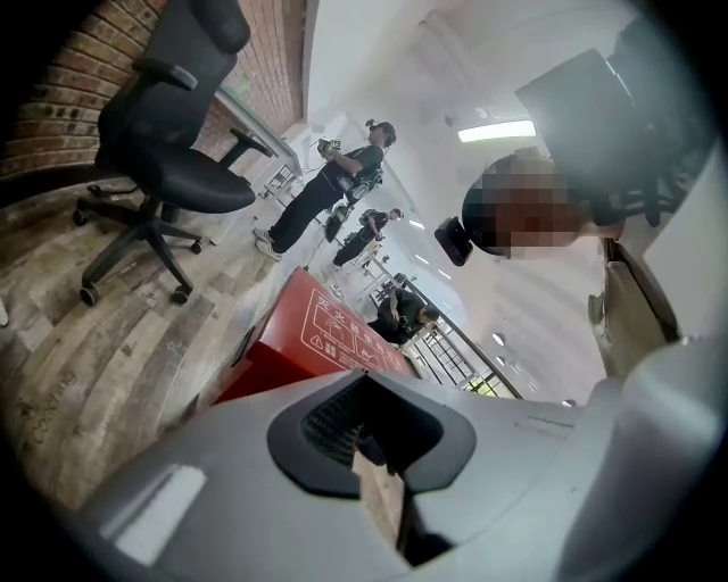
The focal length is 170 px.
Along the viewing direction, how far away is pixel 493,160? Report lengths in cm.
202.9
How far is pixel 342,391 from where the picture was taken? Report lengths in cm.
8.1
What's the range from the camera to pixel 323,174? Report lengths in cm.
121.0
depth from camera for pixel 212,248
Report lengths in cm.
85.0
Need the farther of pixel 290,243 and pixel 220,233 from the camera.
pixel 290,243
